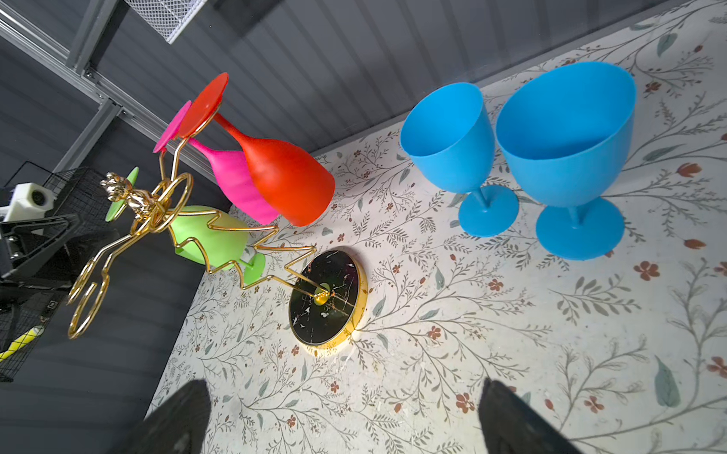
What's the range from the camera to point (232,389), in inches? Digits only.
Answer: 20.4
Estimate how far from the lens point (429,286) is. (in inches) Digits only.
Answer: 15.6
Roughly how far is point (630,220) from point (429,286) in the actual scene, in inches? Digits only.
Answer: 8.5
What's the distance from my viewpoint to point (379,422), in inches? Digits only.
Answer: 13.8
